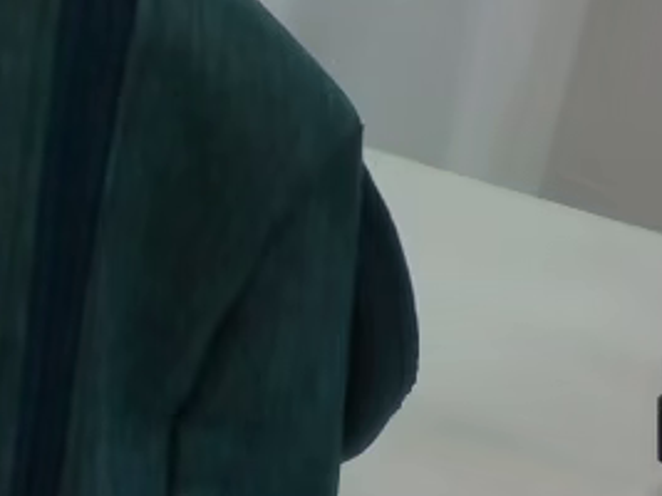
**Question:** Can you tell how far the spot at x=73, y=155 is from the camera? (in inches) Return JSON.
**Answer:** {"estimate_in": 9.4}

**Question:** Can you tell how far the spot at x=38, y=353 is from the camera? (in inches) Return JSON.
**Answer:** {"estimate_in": 9.3}

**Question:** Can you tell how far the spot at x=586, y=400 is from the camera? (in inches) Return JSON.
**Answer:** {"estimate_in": 24.2}

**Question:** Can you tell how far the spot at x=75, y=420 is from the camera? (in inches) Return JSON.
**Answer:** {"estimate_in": 9.4}

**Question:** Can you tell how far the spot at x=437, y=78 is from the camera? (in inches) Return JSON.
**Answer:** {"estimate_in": 48.3}

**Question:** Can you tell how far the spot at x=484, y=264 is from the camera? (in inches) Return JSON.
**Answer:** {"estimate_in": 29.8}

